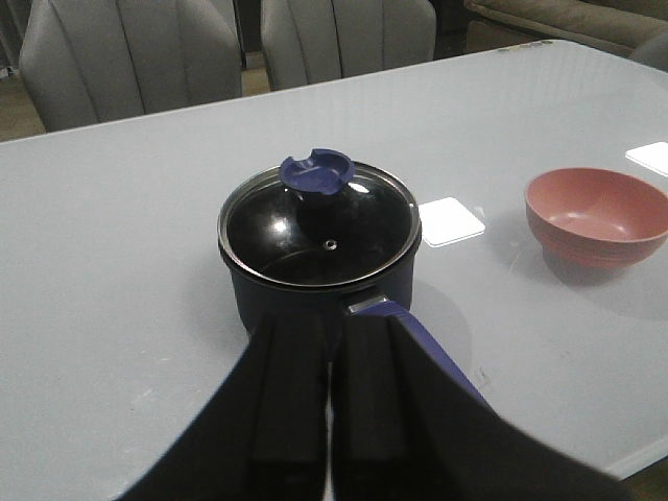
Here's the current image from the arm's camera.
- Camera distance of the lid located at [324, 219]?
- 41.1 centimetres
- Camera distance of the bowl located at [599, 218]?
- 54.2 centimetres
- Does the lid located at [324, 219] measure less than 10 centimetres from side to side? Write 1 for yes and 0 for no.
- 0
